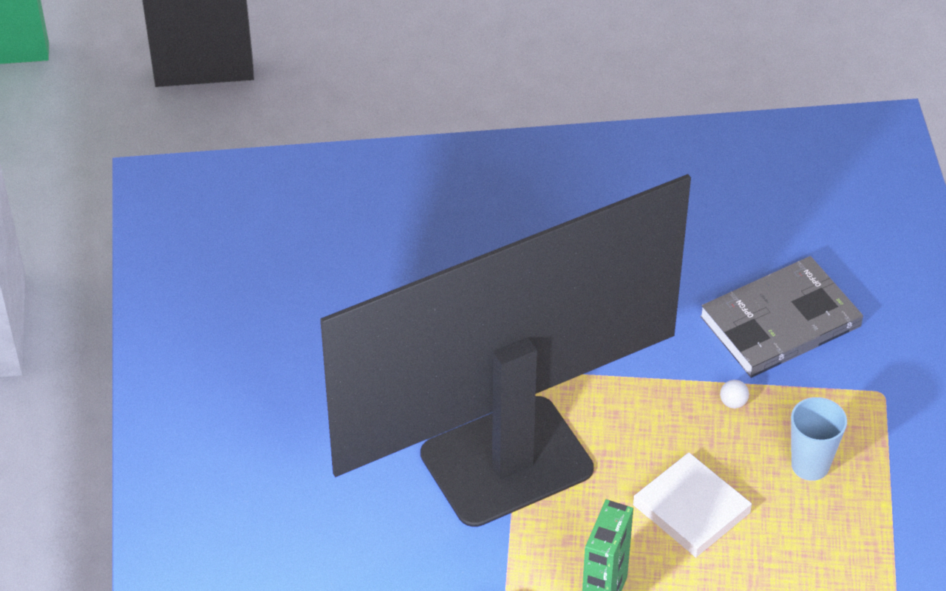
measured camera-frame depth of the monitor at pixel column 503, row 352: 3.15m
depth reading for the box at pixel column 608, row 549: 3.07m
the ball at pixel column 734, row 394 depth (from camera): 3.41m
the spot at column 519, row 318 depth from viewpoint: 3.12m
